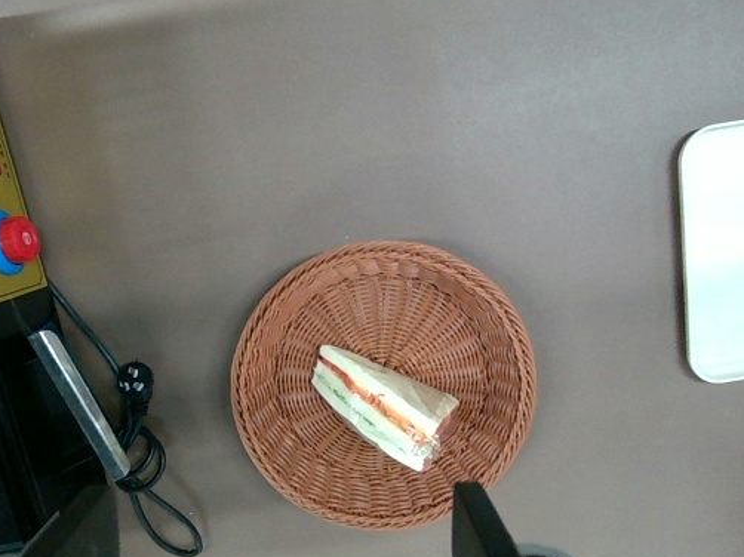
Someone mistakenly called the bigger of these two the smaller one. Which did they call smaller, the sandwich at pixel (381, 406) or the basket at pixel (326, 486)?
Answer: the basket
If a gripper can open just wide enough to grasp the sandwich at pixel (381, 406), can it open wide enough to grasp the basket at pixel (326, 486)?
Answer: no
